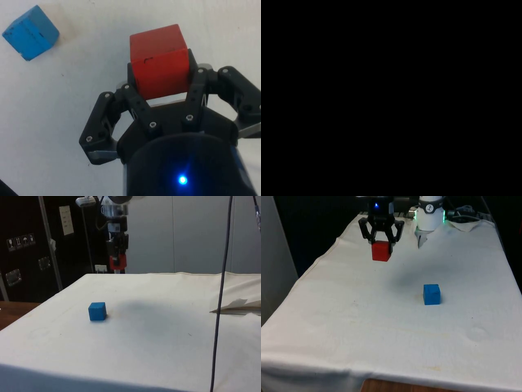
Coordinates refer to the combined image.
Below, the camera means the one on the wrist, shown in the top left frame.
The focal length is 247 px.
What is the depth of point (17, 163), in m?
0.582
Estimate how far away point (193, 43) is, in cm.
41.2
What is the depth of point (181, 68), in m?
0.194
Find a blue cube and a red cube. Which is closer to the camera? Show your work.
Blue cube: at (30, 32), depth ~ 33.7 cm
Red cube: at (159, 59), depth ~ 18.8 cm
Depths: 18.8 < 33.7
Closer to the camera: red cube
